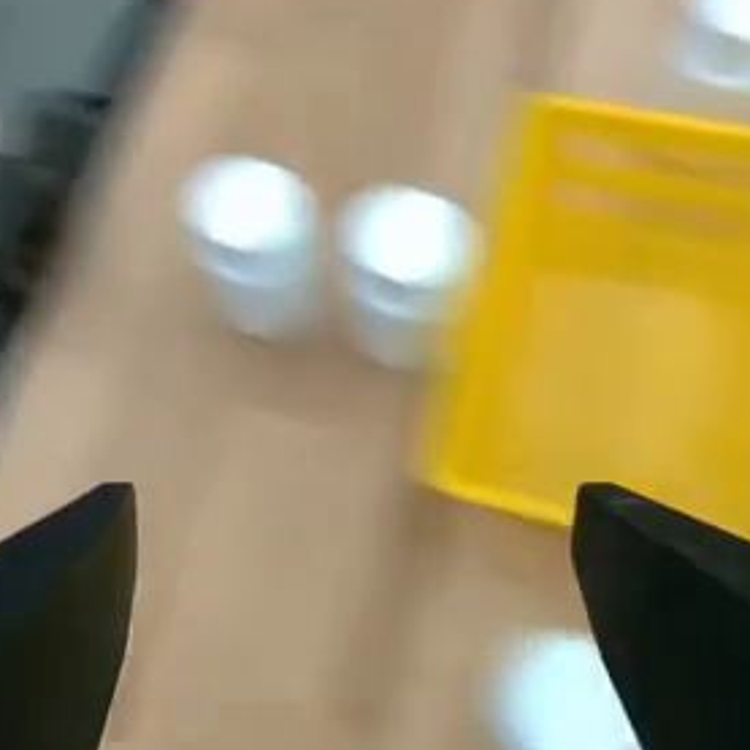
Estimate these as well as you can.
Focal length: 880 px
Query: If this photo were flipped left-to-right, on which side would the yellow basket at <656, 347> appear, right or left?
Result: left
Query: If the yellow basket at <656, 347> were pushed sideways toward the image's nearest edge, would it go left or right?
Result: right
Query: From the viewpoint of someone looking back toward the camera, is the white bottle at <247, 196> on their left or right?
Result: right
